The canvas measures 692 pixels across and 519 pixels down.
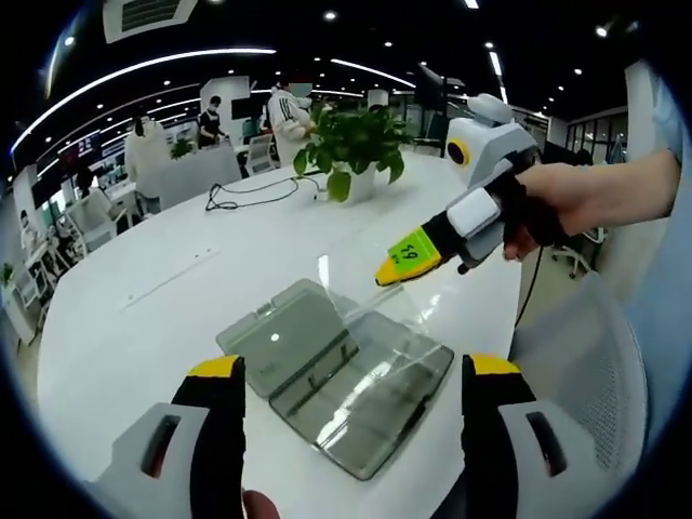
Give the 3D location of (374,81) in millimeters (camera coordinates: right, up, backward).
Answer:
(530, 4070, -4084)

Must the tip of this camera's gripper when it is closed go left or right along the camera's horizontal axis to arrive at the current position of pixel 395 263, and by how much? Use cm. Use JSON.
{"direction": "right", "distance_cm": 2.6}

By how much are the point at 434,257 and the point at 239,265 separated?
1.267 feet

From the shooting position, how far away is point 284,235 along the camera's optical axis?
0.509 m

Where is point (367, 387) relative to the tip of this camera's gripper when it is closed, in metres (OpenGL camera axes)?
(0.014, -0.084, -0.107)

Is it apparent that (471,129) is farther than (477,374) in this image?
Yes

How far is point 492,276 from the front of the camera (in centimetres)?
38.2

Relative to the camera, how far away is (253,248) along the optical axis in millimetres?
465

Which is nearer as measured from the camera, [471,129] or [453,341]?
[471,129]

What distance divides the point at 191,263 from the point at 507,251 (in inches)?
21.49

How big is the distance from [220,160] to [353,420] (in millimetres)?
1190

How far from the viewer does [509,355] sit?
10.11 inches

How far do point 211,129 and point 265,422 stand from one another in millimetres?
3985

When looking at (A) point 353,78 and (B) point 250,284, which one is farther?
(A) point 353,78

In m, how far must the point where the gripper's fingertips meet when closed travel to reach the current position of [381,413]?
0.133

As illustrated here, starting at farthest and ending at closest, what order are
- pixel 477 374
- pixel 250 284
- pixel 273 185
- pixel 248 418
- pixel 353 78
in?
1. pixel 353 78
2. pixel 273 185
3. pixel 250 284
4. pixel 248 418
5. pixel 477 374

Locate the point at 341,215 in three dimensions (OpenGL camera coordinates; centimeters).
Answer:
(-2.8, 11.3, -59.6)

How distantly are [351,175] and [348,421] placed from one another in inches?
22.55

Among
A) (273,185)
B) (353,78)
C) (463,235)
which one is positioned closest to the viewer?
(463,235)

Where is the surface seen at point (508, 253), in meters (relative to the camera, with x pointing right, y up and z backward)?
(0.131, 0.004, -0.158)

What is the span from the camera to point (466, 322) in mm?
295

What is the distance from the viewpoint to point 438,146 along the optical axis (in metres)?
1.710

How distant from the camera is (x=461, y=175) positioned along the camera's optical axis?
19.0 cm

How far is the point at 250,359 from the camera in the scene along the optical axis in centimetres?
22.1

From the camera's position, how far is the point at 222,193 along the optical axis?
827 millimetres

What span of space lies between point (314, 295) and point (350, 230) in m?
0.246

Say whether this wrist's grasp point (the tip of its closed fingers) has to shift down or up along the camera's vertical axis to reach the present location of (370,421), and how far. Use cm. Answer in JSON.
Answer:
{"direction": "down", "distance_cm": 10.7}
